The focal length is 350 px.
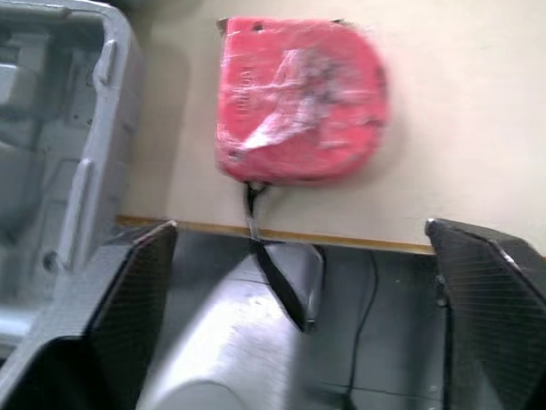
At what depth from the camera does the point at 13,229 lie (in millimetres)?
124

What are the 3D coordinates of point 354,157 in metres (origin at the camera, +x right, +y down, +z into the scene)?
(0.027, -0.016, 0.117)

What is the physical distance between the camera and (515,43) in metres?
0.130

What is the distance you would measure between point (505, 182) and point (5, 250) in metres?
0.180

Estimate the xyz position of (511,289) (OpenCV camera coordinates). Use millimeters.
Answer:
(44, 16, 65)

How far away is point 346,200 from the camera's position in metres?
0.129

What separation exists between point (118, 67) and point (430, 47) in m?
0.114

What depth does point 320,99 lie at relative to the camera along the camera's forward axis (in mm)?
120

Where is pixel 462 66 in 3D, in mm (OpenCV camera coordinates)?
(71, -52, 131)

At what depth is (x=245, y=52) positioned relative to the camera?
0.124 m

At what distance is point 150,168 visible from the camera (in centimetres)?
13.1

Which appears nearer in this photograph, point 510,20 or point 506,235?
point 506,235

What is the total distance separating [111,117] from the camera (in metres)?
0.116

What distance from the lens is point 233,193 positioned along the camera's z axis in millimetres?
131

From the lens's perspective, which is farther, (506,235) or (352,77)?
(352,77)

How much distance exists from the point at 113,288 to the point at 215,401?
135 millimetres

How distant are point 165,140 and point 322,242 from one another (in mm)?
71

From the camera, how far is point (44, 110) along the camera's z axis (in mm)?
127

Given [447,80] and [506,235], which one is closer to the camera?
[506,235]

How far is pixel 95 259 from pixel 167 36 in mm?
103

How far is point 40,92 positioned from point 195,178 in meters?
0.064
